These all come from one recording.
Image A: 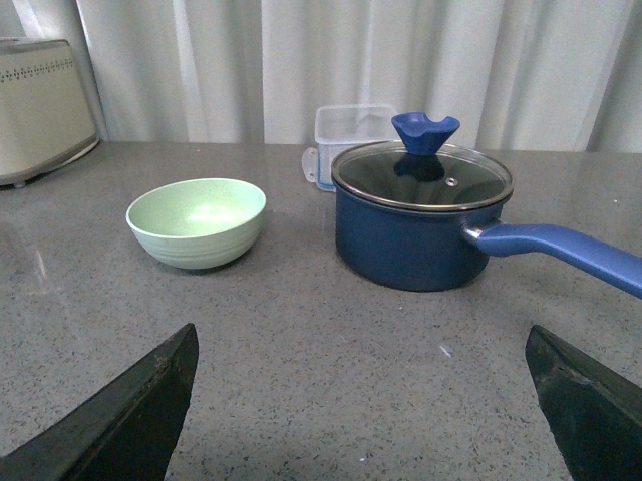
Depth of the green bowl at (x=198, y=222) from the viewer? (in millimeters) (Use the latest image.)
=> 446 millimetres
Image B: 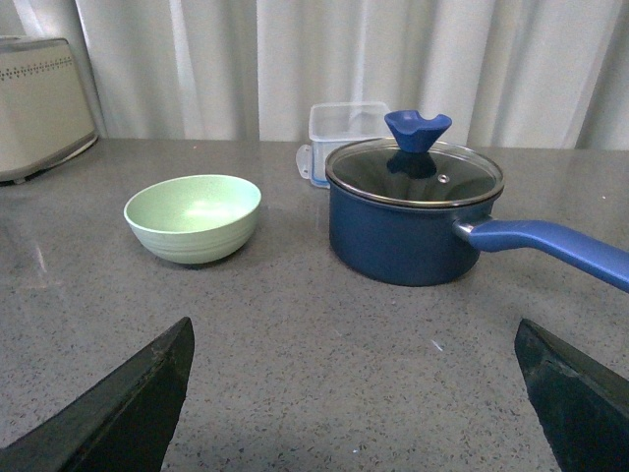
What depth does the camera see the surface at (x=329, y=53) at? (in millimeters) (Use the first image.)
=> 684 millimetres
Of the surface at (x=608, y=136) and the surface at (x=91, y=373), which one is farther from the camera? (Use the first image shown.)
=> the surface at (x=608, y=136)
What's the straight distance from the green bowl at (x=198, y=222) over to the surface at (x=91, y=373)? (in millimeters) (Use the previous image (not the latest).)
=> 202 millimetres
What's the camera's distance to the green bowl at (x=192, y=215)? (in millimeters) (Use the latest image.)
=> 445 millimetres
